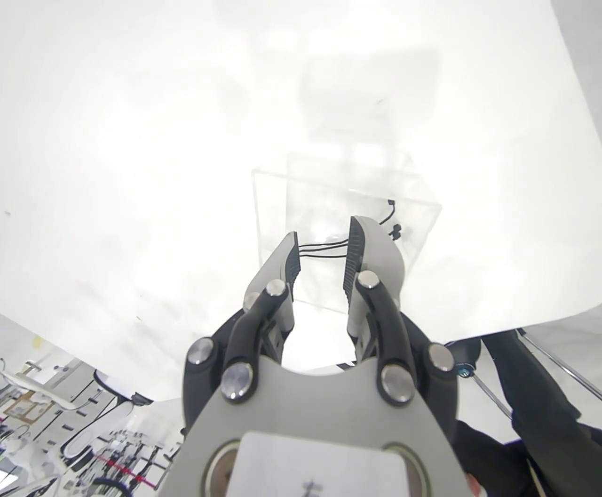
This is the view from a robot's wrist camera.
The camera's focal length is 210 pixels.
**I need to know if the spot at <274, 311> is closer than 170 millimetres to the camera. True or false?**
True

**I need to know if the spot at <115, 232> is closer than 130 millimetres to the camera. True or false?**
False

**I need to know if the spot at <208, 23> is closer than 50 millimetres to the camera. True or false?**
False

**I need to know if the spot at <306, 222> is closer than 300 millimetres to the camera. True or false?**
True

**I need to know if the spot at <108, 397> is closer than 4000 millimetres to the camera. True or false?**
True

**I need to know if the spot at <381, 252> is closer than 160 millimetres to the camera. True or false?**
True

